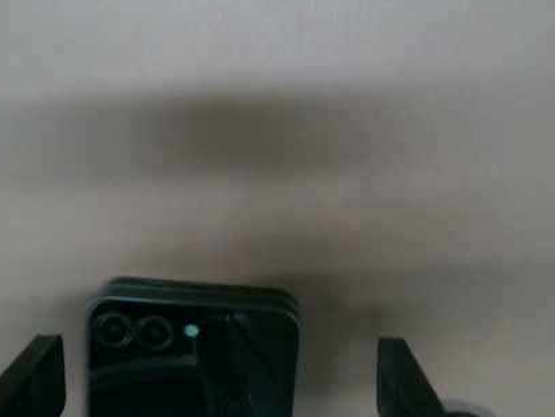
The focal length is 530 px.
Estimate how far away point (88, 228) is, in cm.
17.9
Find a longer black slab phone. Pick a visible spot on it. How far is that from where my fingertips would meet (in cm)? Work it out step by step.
Where the fingertips would meet: at (221, 349), depth ≈ 16.4 cm
Longer black slab phone: at (191, 362), depth ≈ 16.6 cm
Ahead = object depth − fingertip depth = 16.6 − 16.4 = 0.2 cm
Right of the fingertips ≈ -1.0 cm
Down from the fingertips ≈ 0.5 cm
Distance = √(ahead² + right² + down²) = √(0.2² + (-1.0)² + 0.5²) = 1.1 cm
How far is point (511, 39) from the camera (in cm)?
16.6
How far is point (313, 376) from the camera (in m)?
0.190
